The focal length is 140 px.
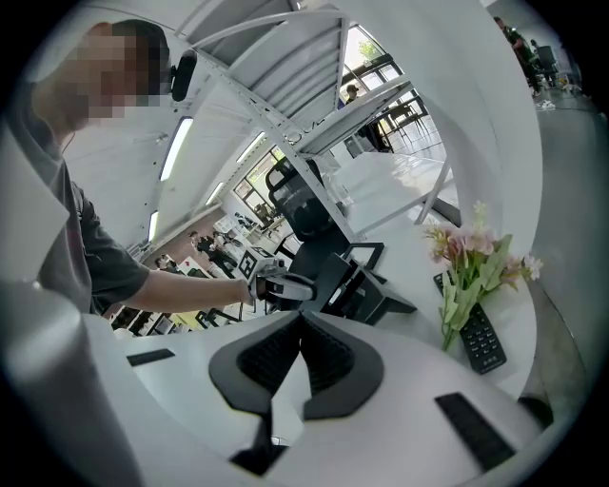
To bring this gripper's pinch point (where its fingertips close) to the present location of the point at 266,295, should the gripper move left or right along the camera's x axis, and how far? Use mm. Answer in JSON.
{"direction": "left", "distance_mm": 77}

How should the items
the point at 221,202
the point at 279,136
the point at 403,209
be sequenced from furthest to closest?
the point at 221,202, the point at 403,209, the point at 279,136

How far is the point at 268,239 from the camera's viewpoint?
390.5cm

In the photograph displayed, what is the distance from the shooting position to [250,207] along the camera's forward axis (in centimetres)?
446.8

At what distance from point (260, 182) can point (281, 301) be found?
15.500ft

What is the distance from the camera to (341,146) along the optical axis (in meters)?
3.480

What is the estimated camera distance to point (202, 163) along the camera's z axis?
2.826m

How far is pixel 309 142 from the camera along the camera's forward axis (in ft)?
1.401

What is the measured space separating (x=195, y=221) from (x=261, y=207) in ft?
7.668

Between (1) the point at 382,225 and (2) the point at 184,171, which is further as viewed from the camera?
(2) the point at 184,171

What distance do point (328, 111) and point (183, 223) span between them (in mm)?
4980

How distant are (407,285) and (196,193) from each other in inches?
203.42

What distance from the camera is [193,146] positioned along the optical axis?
85.49 inches

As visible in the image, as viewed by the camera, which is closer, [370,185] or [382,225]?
[382,225]

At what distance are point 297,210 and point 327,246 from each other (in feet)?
1.438

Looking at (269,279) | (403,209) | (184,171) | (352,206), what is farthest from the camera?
(184,171)

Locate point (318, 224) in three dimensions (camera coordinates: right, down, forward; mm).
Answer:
(112, -144, 1208)

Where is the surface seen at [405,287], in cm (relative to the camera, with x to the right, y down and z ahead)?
(19.6, 8.9, 24.0)

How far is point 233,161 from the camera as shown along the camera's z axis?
358.7 centimetres

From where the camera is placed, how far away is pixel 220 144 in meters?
2.762

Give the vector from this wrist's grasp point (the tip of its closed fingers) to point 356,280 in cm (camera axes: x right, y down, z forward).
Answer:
(9.1, 1.0, 11.8)

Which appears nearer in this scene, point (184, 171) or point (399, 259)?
point (399, 259)

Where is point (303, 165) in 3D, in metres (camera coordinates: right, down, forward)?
(-0.007, -0.250, 0.442)

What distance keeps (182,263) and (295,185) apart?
4.511 metres

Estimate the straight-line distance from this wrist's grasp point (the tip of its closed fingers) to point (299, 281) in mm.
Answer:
229

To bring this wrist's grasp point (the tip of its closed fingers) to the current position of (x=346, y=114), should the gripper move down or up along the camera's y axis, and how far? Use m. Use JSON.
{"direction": "up", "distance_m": 0.455}

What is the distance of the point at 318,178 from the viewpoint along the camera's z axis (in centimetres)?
103.4
